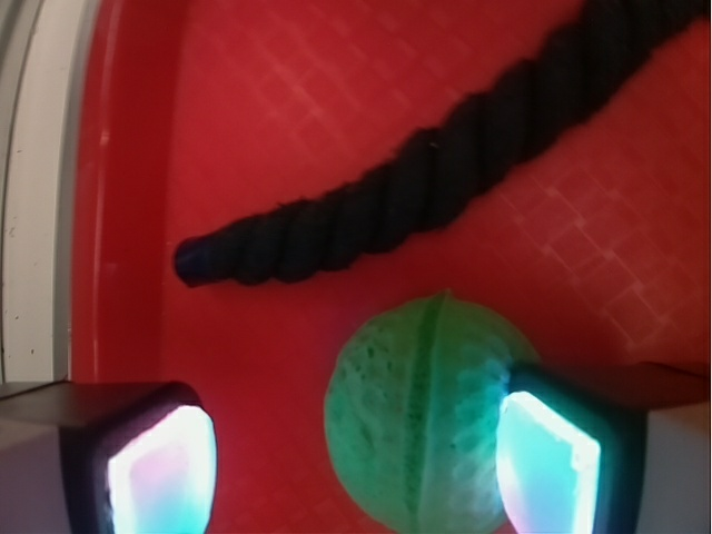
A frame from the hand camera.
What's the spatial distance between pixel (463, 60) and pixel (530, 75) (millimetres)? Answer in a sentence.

Measured in 3D, the distance from pixel (463, 60) to pixel (530, 75) is 19 millimeters.

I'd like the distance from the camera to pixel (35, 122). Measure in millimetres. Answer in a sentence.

From where the picture was taken, pixel (35, 122) is about 134 millimeters away.

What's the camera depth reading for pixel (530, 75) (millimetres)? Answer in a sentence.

The range from the camera to pixel (530, 75) is 95 millimeters.

